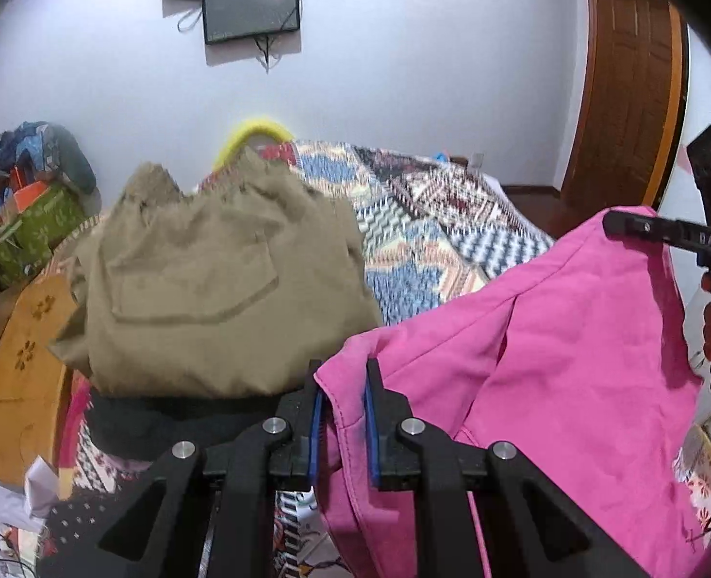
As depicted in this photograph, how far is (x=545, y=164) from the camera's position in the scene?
177.4cm

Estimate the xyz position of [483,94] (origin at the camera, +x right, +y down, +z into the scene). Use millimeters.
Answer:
(740, -1107, 1328)

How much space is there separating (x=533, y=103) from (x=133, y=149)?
2309 mm

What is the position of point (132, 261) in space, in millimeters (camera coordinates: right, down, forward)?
(-154, -20, 164)

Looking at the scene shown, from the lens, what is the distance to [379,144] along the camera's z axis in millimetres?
1427

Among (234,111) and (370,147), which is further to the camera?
(370,147)

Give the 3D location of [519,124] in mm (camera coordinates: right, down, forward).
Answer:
(1068, -1063, 1504)

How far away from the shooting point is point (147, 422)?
0.15 m

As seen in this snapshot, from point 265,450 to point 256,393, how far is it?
0.338ft

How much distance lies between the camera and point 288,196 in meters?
0.21

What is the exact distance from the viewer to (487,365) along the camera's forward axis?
0.441 ft

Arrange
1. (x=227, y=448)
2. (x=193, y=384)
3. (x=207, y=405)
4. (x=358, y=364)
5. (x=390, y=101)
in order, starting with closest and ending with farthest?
(x=227, y=448)
(x=358, y=364)
(x=193, y=384)
(x=207, y=405)
(x=390, y=101)

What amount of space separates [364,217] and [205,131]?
1.12 metres

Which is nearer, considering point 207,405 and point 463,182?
point 207,405

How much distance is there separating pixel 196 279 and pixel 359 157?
0.57 meters

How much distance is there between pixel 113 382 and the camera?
5.22 inches

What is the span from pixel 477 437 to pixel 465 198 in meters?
0.46

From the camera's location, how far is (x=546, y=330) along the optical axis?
138 millimetres

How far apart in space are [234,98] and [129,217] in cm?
124.3

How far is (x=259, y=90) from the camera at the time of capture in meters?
1.07

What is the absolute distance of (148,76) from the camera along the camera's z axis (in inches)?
32.07

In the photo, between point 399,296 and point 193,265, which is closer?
point 193,265

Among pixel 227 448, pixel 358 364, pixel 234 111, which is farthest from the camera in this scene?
pixel 234 111
